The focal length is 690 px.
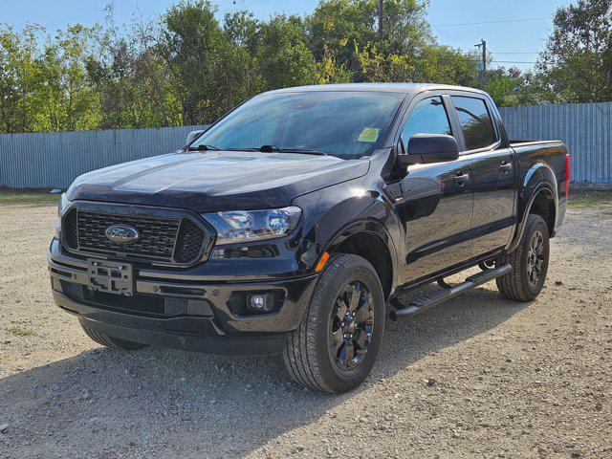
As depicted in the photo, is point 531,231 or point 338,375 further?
point 531,231

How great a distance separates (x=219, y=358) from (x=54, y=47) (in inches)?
1137

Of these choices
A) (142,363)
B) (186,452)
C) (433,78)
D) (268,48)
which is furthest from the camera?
(433,78)

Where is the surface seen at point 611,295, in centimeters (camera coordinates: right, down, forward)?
(289, 63, 657)

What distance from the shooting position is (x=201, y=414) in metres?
3.90

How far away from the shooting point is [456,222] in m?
5.09

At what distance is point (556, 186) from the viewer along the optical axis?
6.67 metres

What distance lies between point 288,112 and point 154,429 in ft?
8.13

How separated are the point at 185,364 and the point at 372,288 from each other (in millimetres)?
1419

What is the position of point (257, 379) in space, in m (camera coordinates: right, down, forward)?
(-0.31, 0.95, 4.43)

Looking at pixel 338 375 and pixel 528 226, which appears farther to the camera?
pixel 528 226

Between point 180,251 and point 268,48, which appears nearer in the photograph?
point 180,251

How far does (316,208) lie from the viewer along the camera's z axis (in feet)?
12.3

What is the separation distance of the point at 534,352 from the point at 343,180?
6.74ft

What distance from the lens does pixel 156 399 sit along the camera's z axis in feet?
13.5

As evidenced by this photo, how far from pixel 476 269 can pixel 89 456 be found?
208 inches

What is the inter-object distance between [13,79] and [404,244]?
2787 cm

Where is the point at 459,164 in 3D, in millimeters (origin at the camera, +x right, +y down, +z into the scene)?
(1142, -480, 5164)

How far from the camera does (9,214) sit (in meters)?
15.4

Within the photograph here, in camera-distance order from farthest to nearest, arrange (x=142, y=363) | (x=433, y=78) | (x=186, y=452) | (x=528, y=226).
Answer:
(x=433, y=78)
(x=528, y=226)
(x=142, y=363)
(x=186, y=452)

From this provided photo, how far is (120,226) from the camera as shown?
374 centimetres

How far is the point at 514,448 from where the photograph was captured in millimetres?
3473

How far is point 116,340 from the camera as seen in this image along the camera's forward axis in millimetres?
4730
